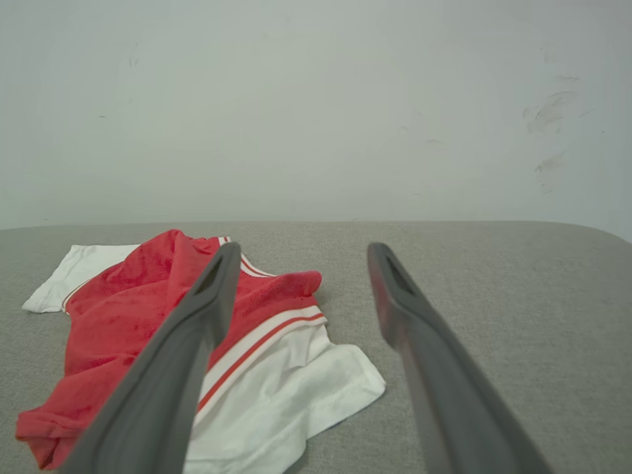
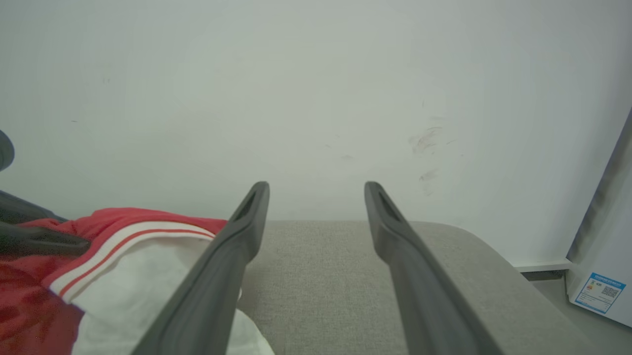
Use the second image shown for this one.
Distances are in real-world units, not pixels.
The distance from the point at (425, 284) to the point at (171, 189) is 668 mm.
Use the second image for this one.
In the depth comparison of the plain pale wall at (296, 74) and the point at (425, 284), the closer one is the point at (425, 284).
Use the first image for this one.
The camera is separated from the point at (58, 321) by 295 mm.
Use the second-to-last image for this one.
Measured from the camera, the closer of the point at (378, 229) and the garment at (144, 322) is the garment at (144, 322).
